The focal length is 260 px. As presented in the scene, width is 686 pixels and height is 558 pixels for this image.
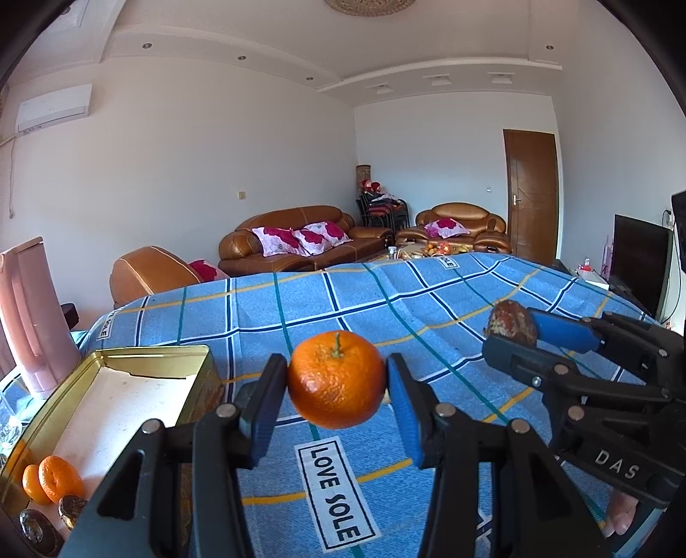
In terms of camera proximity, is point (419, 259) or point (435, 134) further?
point (435, 134)

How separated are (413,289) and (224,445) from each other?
37.8cm

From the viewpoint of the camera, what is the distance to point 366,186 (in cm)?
400.0

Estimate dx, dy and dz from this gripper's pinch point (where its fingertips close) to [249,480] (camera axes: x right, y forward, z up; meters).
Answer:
(-0.063, 0.019, -0.103)

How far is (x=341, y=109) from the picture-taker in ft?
12.100

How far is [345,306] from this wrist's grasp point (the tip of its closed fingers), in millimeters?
244

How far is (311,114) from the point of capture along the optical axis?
10.542 ft

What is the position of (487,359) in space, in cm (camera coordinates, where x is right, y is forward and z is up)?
(7.9, 11.7, -3.4)

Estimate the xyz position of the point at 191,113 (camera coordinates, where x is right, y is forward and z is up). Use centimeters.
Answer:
(-146.5, 189.5, 182.1)

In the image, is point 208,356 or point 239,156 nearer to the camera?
point 208,356

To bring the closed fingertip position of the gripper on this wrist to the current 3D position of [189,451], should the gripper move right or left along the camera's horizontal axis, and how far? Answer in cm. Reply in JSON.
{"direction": "left", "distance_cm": 4.5}

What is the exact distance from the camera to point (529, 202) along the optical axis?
9.888 feet

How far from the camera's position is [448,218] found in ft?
10.518

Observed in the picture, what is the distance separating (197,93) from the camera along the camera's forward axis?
1849 mm

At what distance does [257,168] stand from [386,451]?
3.155 m

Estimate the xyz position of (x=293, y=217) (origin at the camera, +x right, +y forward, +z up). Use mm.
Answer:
(-498, 2973, 896)

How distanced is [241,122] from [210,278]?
6.448ft

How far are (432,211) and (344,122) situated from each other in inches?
85.25

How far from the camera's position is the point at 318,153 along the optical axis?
3.481 m

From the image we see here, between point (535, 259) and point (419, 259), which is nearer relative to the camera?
point (419, 259)

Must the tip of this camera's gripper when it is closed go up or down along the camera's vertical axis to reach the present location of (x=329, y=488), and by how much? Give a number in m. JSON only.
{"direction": "down", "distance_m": 0.100}

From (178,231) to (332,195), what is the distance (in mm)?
2434

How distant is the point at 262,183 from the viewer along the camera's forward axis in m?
2.839

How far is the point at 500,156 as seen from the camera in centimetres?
299.1

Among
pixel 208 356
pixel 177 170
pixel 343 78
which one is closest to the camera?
pixel 208 356

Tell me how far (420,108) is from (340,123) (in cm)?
139.1

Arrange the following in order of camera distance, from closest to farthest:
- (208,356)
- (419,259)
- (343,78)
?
(208,356), (419,259), (343,78)
